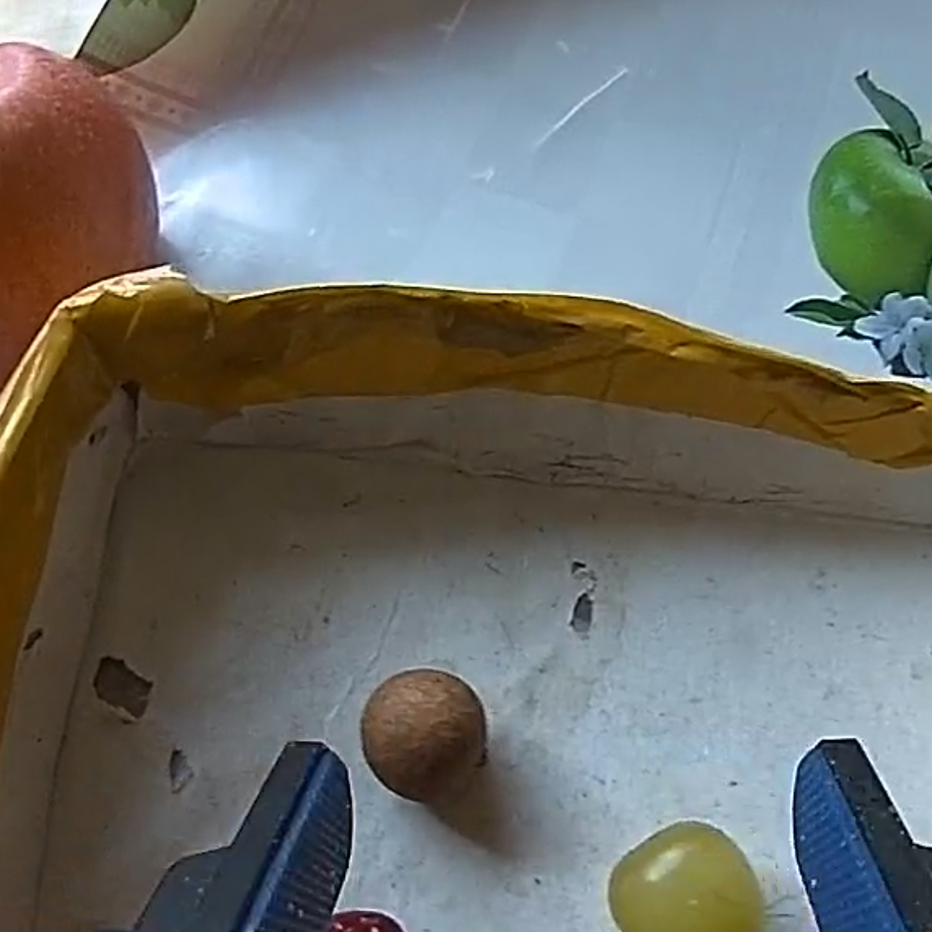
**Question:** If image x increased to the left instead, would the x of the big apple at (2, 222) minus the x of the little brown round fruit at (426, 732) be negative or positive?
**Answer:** Positive.

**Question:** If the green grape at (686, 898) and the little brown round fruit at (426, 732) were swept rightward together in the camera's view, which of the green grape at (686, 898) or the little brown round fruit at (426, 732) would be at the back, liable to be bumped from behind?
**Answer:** The little brown round fruit.

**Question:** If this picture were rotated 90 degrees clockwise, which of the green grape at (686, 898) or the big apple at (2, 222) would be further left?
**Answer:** The green grape.

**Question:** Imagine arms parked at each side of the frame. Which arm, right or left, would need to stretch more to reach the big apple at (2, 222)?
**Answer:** Right.

